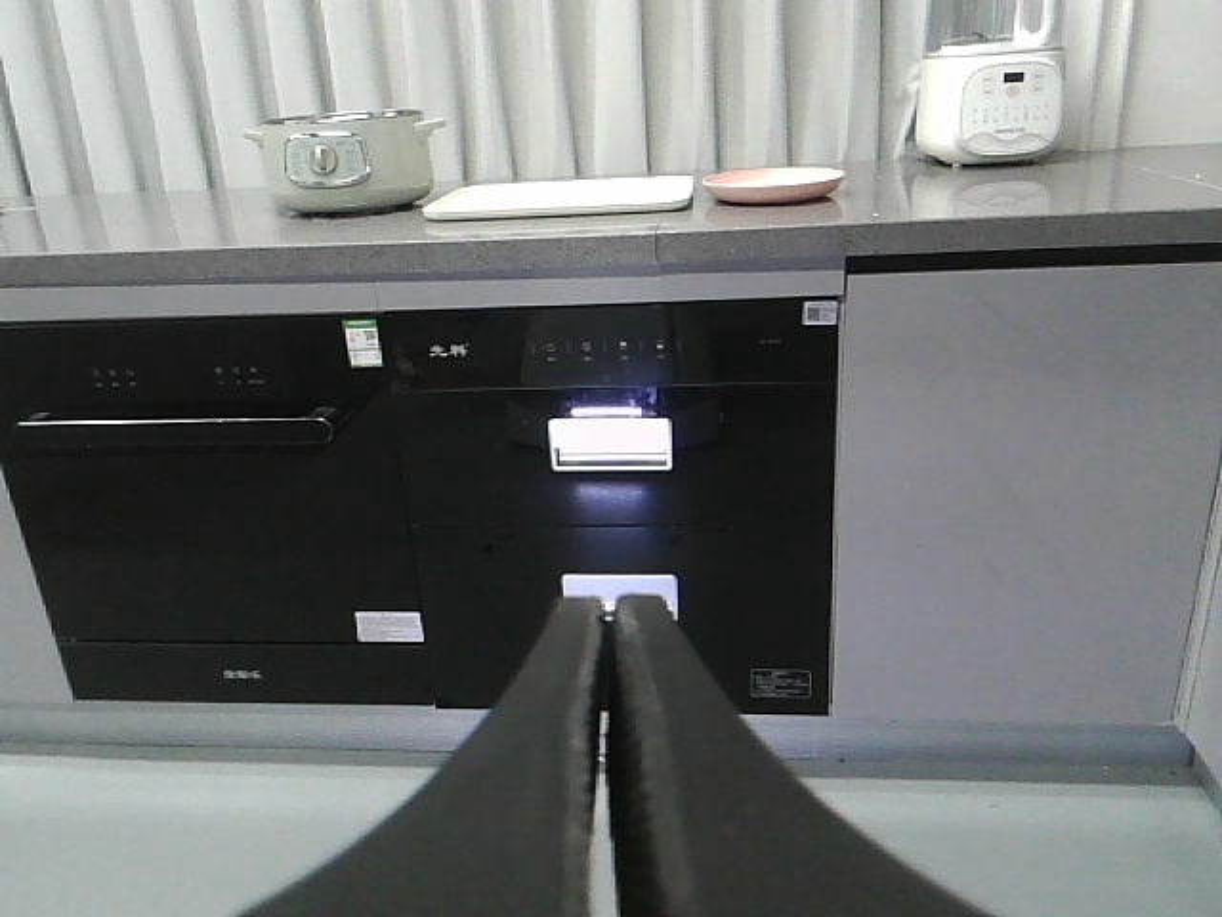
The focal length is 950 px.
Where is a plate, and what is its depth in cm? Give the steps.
Position in the image: (791, 182)
Edges: (703, 185), (839, 185)
Size in pixels = 839 - 703 = 136 px
Physical size ≈ 18.1 cm
Distance = focal length * physical size / size in pixels = 950 * 18.1 / 136 = 126.4 cm
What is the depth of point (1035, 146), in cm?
146.2
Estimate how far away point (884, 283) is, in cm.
114.4
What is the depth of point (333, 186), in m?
1.356
